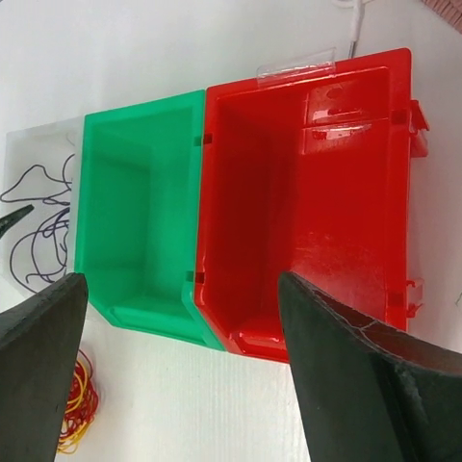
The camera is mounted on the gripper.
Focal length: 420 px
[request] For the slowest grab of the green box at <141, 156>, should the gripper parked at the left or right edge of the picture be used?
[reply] right
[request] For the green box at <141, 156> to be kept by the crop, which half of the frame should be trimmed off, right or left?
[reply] right
